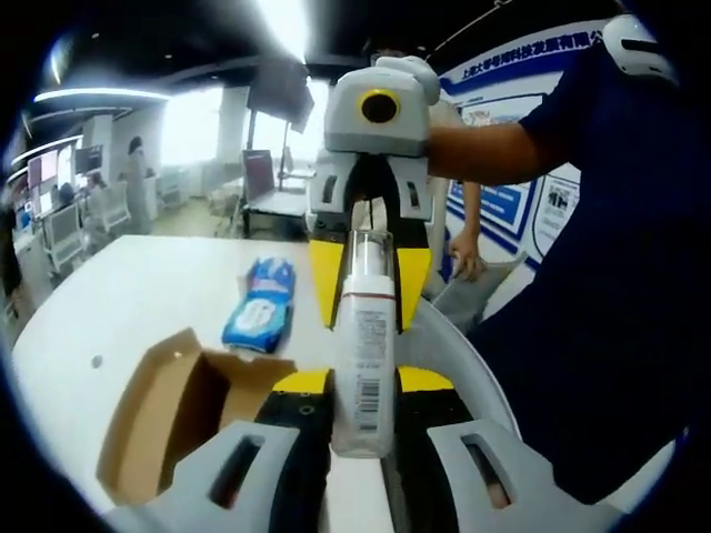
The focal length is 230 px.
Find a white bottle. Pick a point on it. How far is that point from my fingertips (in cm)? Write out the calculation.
Where the fingertips would meet: pixel (359, 354), depth ≈ 12.4 cm
White bottle: pixel (363, 363), depth ≈ 9.7 cm
Forward = object depth - fingertip depth = 9.7 - 12.4 = -2.7 cm
Right of the fingertips ≈ 0.2 cm
Down from the fingertips ≈ -0.7 cm
Distance = sqrt(forward^2 + right^2 + down^2) = sqrt((-2.7)^2 + 0.2^2 + (-0.7)^2) = 2.8 cm
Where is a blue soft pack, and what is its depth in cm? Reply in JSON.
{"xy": [258, 324], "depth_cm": 41.1}
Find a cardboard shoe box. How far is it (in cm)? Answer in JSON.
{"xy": [189, 389], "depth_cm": 21.6}
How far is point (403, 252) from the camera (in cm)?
13.2
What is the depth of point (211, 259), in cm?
67.6
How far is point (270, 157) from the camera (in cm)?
104.8
